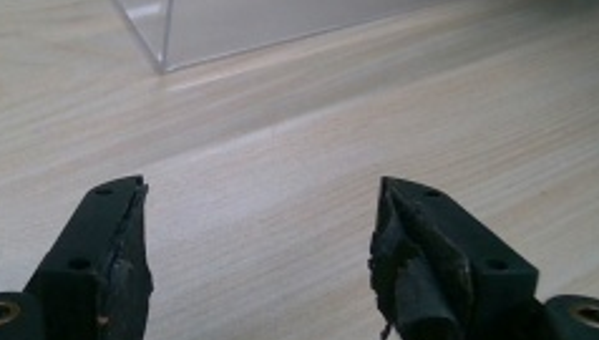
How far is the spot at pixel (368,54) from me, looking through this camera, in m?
0.224 metres
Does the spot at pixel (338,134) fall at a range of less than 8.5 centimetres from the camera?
no
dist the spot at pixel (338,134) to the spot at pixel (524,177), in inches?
2.7 inches
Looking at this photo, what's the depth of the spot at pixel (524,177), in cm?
20.6 centimetres
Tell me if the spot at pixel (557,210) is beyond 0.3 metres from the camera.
no
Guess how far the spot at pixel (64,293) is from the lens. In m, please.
0.068 metres
